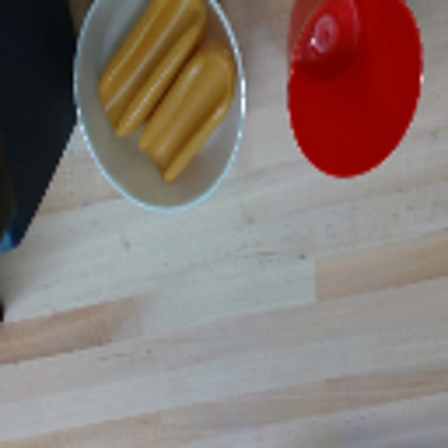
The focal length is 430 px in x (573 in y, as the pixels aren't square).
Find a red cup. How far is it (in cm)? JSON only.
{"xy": [358, 64], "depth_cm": 30.4}
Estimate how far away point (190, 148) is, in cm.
30.7
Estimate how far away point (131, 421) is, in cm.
45.5
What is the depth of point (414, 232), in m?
0.376
